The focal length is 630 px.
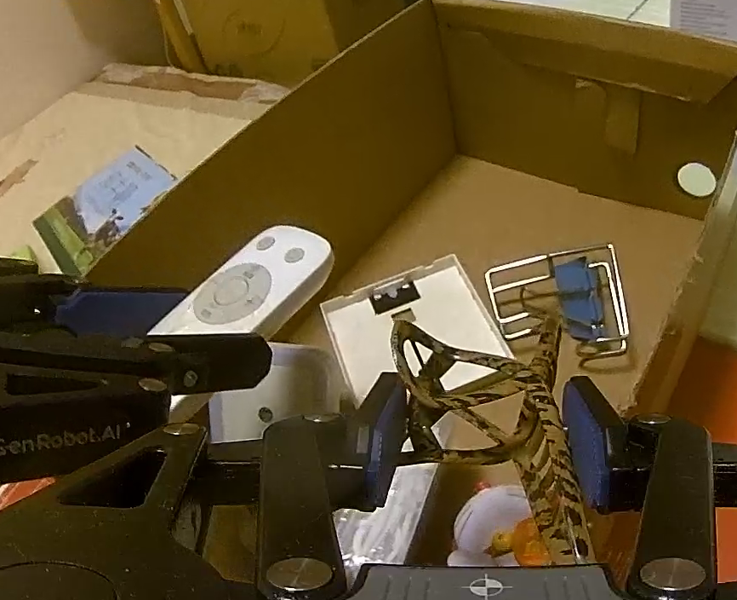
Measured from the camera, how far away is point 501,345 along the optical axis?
33.7 centimetres

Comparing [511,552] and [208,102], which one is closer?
[511,552]

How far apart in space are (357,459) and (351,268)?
0.31m

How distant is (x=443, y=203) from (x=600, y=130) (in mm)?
118

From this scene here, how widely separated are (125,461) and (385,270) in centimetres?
31.9

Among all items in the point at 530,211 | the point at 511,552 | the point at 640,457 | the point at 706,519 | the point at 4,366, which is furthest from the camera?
the point at 530,211

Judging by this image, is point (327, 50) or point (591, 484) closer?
point (591, 484)

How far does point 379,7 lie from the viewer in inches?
47.30

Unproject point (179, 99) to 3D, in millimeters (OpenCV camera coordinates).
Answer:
(-412, -409, 1265)

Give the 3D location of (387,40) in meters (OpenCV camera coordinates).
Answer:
(0.008, -0.153, 0.358)

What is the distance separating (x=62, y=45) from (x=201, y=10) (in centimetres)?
47.6

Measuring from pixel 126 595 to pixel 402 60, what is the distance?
364 millimetres

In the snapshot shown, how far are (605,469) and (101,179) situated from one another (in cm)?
92.2

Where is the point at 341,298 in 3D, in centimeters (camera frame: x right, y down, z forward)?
(-1.6, -0.1, 38.3)

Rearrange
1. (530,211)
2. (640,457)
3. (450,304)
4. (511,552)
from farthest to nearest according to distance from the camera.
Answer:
(530,211) > (450,304) > (511,552) > (640,457)

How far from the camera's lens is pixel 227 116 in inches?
45.52

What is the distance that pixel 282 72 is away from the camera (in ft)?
4.04

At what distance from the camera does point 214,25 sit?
124.2 centimetres

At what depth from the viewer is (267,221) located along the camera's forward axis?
336 millimetres

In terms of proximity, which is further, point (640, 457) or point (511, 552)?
point (511, 552)

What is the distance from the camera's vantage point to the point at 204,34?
127.5cm

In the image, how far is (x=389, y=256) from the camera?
40.6 centimetres

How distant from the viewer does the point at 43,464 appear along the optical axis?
0.419 feet
